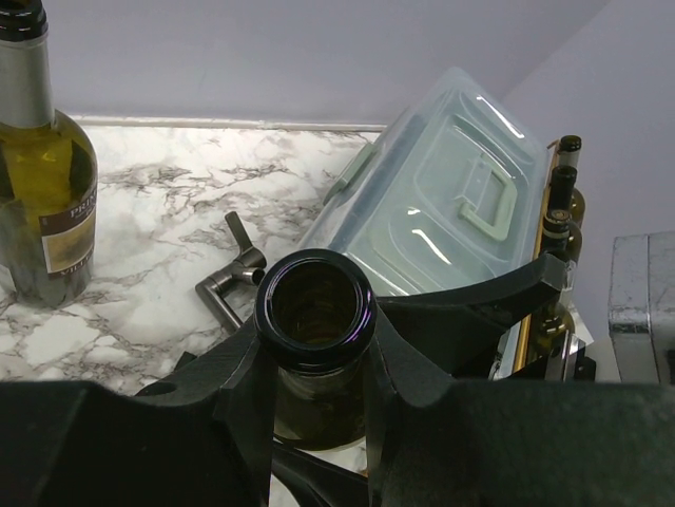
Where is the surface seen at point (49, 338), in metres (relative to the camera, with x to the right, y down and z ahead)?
(-0.266, 0.073, 0.372)

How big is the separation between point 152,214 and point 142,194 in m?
0.029

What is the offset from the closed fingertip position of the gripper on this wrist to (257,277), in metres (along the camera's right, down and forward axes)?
(-0.087, 0.002, 0.317)

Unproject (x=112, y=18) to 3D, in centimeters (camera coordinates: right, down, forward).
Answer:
(-23.0, -24.1, 41.0)

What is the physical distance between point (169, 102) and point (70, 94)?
0.110m

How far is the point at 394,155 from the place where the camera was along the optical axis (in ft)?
1.334

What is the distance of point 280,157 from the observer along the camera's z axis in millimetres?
613

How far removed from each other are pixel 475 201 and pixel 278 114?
0.359 m

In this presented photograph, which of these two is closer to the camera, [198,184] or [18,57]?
[18,57]

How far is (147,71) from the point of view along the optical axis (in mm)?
479

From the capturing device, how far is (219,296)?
44.9cm

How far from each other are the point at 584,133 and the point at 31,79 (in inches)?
34.67

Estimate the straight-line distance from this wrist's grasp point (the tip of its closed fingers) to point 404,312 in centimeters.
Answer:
8.0

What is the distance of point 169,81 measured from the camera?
50.5cm

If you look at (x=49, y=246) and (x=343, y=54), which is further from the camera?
(x=343, y=54)

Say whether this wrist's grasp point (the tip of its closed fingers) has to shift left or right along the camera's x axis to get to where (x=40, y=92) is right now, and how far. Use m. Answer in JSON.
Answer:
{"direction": "left", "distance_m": 0.148}

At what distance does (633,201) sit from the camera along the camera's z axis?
0.754 metres

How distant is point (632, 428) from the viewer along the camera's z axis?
32 millimetres

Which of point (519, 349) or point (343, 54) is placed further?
point (343, 54)

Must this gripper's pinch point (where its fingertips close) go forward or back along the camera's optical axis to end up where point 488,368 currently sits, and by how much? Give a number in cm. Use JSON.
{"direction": "forward", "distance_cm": 5.5}

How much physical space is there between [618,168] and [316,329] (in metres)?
0.838

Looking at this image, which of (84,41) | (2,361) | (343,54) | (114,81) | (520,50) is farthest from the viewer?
(520,50)

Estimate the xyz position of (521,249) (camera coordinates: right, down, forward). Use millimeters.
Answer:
(187, -9, 426)

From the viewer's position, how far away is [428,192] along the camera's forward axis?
392mm

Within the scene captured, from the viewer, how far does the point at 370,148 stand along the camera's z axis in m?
0.508

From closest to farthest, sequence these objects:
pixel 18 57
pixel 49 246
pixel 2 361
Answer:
1. pixel 18 57
2. pixel 49 246
3. pixel 2 361

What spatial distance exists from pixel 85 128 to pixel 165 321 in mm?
255
